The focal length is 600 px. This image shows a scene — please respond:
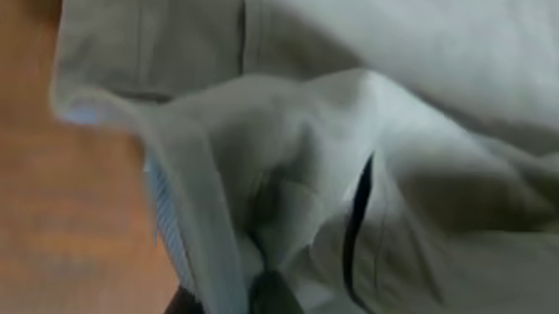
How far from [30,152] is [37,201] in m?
0.025

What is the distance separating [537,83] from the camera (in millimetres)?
440

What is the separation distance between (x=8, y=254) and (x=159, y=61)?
125mm

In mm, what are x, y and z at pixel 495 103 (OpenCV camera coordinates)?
(147, -38, 420)

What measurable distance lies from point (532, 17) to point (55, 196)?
360mm

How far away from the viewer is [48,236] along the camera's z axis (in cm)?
28.6

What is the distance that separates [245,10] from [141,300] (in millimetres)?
173

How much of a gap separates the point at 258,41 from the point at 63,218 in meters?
0.149

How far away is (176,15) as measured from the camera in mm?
330

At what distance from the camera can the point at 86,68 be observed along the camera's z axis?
302 millimetres

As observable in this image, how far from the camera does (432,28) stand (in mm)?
408

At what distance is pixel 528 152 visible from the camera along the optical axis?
1.381 ft

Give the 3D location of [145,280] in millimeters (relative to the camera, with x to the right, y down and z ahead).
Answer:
(-69, 62, 304)

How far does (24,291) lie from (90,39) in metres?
0.131

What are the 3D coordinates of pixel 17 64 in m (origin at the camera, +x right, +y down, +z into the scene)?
(-0.135, -0.047, 0.289)

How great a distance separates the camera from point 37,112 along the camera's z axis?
0.953 ft

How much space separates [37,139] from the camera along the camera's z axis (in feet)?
0.948

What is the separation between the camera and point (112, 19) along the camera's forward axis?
0.312m
